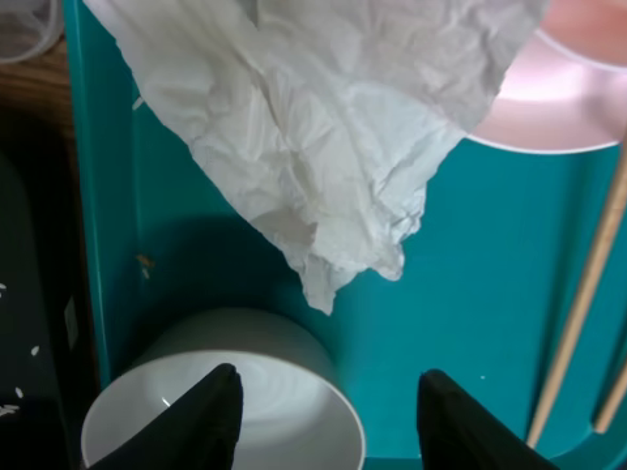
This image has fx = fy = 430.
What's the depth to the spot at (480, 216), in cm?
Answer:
Somewhere near 18.9 cm.
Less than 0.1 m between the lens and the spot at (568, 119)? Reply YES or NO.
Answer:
NO
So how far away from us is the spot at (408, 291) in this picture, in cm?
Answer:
That's 20.6 cm.
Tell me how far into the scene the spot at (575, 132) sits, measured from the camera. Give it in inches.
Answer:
I'd estimate 6.1 in.
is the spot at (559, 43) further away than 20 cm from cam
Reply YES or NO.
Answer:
NO
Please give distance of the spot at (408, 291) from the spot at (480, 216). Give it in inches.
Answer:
2.0 in or so.
